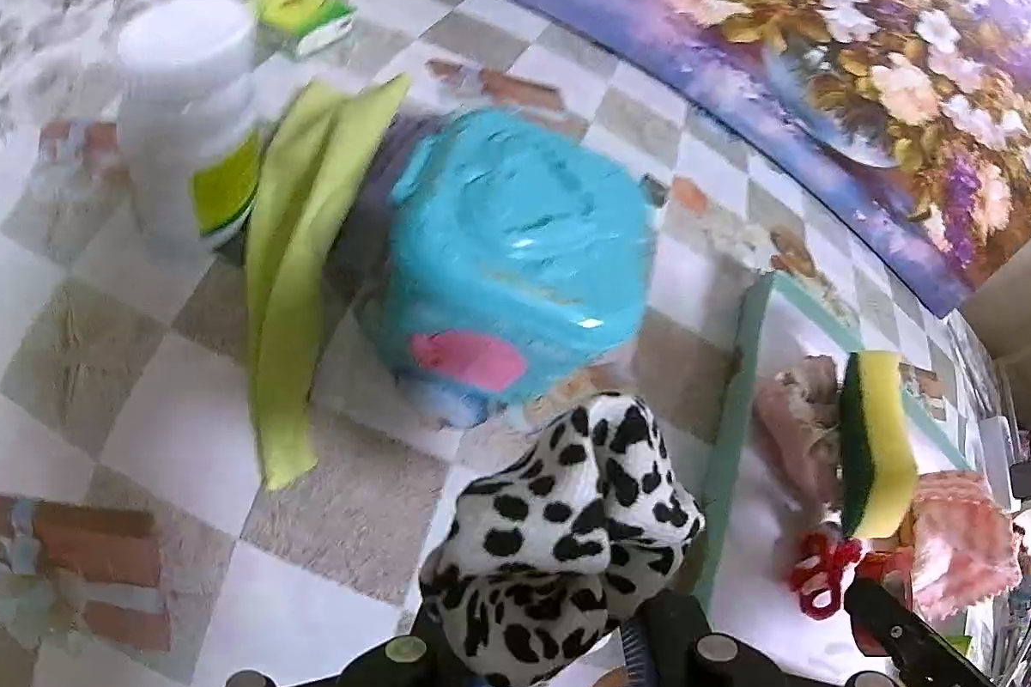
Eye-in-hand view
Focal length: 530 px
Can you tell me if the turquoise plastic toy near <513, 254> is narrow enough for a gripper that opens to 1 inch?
nope
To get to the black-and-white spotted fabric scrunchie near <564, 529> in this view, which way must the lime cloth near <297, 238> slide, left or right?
right
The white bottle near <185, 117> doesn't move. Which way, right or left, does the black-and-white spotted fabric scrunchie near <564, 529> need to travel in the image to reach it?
left
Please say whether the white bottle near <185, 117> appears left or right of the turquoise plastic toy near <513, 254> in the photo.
left
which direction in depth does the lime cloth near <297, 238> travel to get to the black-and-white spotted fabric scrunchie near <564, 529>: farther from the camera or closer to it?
closer
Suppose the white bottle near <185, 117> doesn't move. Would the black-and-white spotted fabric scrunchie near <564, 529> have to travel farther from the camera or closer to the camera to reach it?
farther
